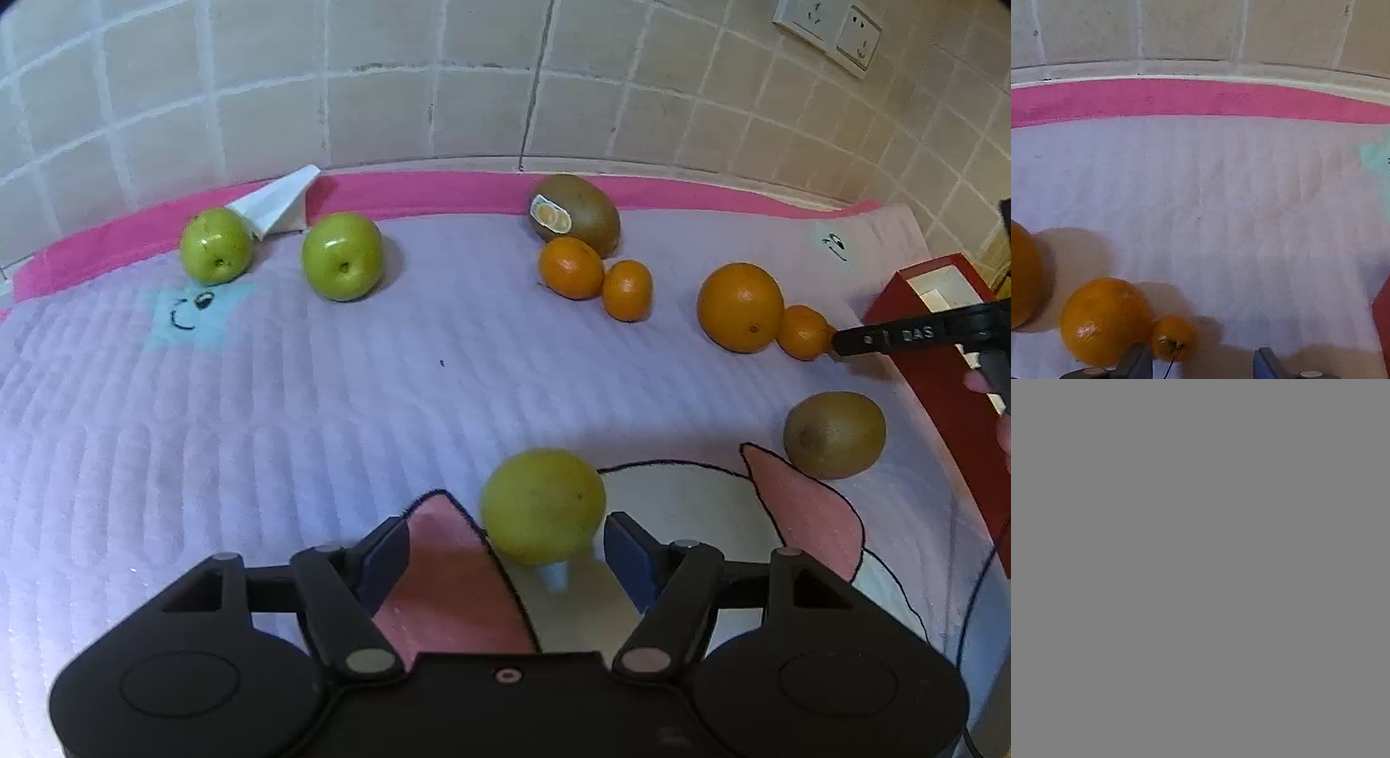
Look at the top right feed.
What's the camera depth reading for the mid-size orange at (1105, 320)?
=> Roughly 162 mm from the viewpoint.
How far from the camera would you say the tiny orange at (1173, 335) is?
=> Estimated at 167 mm.
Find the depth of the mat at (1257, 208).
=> About 235 mm.
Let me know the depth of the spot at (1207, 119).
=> Looks like 275 mm.
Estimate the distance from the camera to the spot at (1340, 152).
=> Maybe 262 mm.
